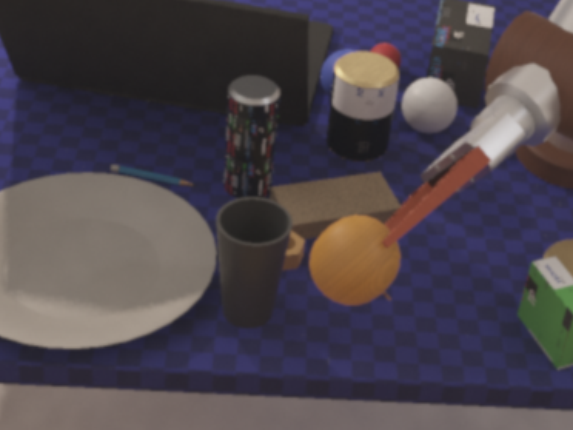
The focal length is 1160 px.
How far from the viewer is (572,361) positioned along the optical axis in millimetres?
1118

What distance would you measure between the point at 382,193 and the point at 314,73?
26.2 cm

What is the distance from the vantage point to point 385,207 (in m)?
1.257

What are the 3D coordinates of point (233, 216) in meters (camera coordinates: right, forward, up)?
(-0.049, 1.108, -0.001)

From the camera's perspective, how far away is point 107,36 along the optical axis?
1305 mm

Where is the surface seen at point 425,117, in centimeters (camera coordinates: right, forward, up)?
(16.5, 137.2, 11.5)

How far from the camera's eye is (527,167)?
1.362m

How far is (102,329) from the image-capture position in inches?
43.56

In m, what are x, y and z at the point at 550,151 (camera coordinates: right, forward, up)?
(0.309, 1.341, 0.074)

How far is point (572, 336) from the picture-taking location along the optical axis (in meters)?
1.091

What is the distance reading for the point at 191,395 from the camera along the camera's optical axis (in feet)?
6.746

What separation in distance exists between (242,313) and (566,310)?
1.006 ft

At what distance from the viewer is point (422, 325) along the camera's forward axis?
1153 mm

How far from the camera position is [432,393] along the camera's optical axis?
1.102 m

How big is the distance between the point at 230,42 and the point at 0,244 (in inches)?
12.42
